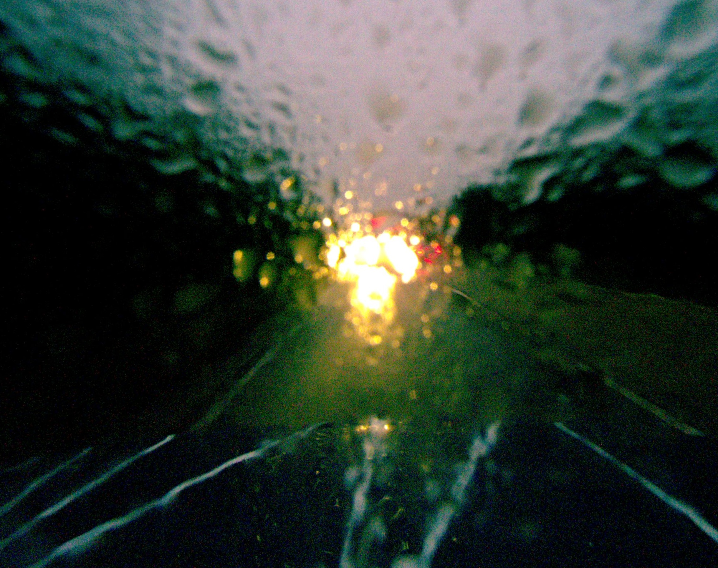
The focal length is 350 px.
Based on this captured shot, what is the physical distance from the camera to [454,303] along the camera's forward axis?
899cm

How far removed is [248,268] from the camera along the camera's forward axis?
68.5 feet

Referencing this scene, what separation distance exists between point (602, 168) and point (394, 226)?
124 ft

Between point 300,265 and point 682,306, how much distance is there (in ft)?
101

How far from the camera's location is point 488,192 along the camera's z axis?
31.1 meters

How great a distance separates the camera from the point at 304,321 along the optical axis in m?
7.85

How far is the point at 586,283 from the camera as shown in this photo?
10.9 meters

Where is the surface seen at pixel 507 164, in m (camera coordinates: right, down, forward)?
(14.47, -11.57, 32.32)

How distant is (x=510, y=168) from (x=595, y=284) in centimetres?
2560

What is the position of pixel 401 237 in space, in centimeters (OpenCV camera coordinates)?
(699, -759, 5619)

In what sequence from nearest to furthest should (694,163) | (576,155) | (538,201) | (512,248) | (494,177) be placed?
(694,163)
(576,155)
(538,201)
(512,248)
(494,177)

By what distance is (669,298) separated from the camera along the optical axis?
804 centimetres

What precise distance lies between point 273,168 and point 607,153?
47.1 meters

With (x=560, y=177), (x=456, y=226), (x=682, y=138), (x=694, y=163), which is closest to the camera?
(x=694, y=163)

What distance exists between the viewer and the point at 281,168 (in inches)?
2119

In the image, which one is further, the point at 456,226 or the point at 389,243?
the point at 389,243

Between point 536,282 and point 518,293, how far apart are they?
2.58m

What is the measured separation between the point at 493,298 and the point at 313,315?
4.97 metres

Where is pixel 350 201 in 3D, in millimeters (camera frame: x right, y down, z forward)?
(-80, -779, 3235)

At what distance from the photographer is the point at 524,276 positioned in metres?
14.0

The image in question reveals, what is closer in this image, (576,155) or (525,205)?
(576,155)

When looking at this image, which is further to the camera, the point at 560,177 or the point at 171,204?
the point at 560,177

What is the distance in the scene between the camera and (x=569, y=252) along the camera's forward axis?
774 inches
